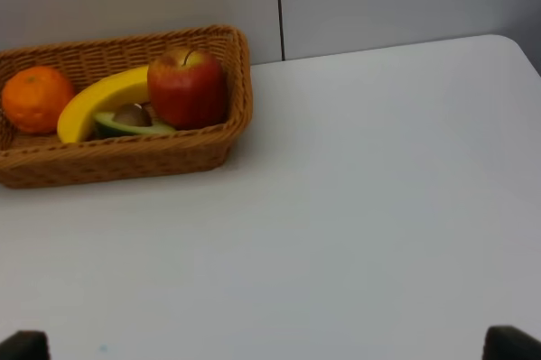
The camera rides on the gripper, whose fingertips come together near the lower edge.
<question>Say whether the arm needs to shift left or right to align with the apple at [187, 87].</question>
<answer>left</answer>
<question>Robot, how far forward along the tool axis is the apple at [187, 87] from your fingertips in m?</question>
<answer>about 0.421 m</answer>
